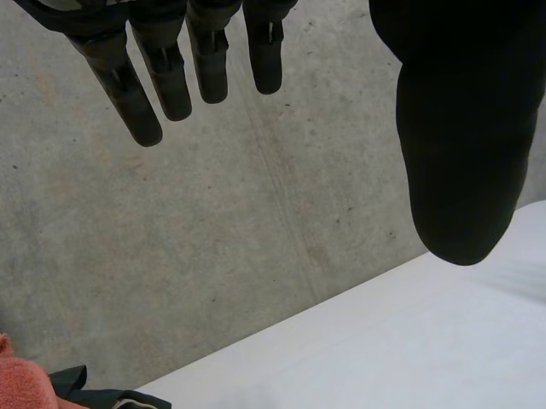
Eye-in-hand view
I'd like the distance from the camera to pixel [67, 291].
62 centimeters.
I'd like the distance from the camera to pixel [517, 385].
35 centimeters.
I'd like the distance from the camera to pixel [71, 216].
62 centimeters.
I'd like the distance from the camera to pixel [379, 113].
76 centimeters.
I'd like the distance from the camera to pixel [380, 303].
63 centimeters.
